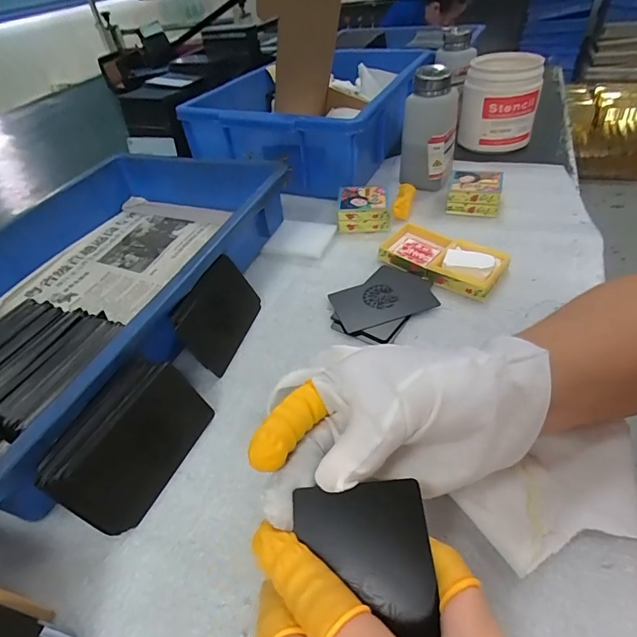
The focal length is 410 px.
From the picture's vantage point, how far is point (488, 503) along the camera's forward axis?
22.4 centimetres

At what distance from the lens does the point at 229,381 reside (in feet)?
1.028

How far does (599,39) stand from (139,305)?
98.44 inches

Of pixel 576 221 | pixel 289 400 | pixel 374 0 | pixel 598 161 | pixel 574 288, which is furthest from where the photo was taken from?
pixel 374 0

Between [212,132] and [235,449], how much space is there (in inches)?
15.26

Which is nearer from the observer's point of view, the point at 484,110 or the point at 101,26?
the point at 484,110

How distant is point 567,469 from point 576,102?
2.399 metres

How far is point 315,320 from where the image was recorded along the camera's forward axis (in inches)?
13.90

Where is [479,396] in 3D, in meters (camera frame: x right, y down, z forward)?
(0.074, 0.036, 0.186)

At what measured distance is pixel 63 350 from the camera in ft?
0.897

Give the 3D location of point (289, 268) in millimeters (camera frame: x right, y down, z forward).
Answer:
(-29, -50, 408)

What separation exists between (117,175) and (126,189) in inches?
0.76

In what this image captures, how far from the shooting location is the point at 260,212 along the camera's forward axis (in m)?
0.393

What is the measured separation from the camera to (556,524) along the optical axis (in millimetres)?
218

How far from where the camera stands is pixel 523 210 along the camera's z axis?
1.460 ft

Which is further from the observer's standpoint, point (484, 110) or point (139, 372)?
point (484, 110)

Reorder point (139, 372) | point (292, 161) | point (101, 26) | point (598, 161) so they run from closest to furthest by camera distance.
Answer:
1. point (139, 372)
2. point (292, 161)
3. point (101, 26)
4. point (598, 161)

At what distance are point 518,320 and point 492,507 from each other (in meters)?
0.166

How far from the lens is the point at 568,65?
2.106 metres

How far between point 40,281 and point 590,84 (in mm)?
2602

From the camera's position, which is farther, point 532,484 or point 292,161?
point 292,161

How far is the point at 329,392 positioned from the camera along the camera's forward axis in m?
0.201

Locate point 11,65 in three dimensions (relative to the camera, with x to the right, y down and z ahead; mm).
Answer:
(-1217, -1001, 1608)
